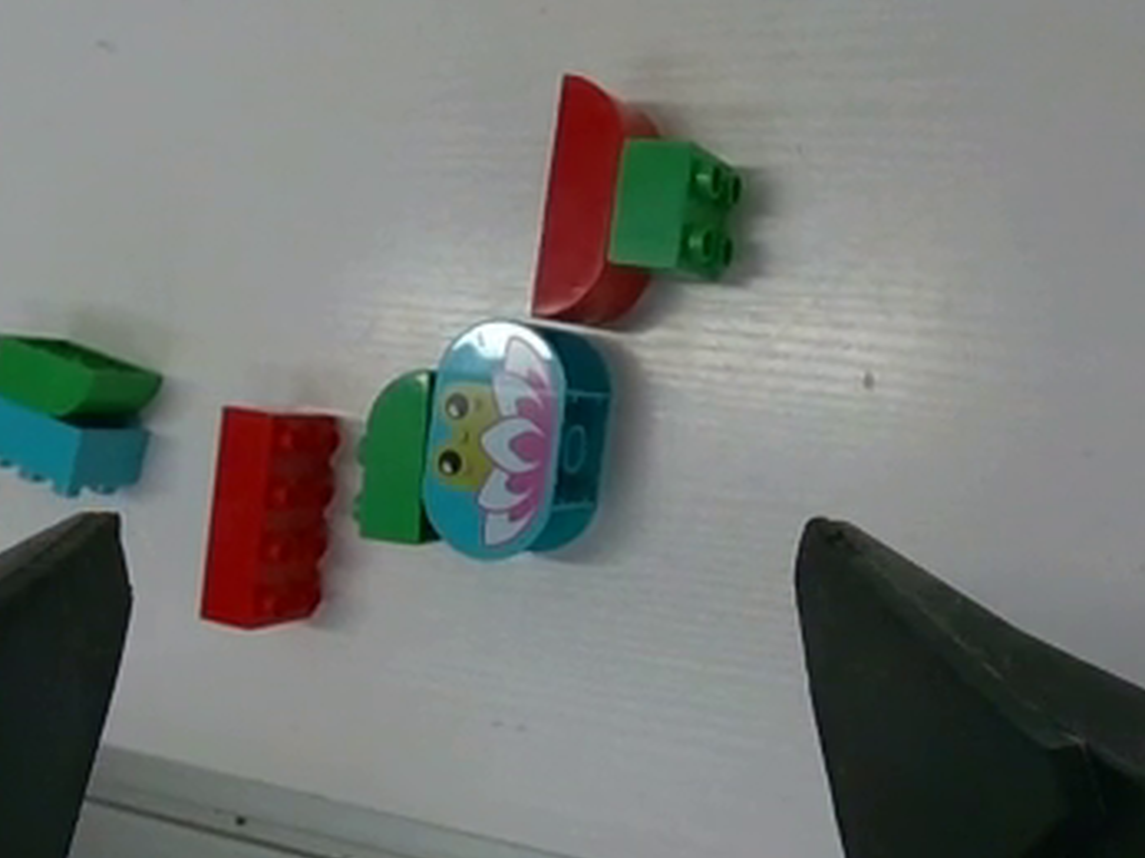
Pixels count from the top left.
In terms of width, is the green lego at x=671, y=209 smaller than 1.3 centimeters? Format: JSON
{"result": false}
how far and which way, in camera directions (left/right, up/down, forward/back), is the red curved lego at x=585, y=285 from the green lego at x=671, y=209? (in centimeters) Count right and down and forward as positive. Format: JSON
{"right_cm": -2.0, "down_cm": 1.8, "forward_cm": 1.0}
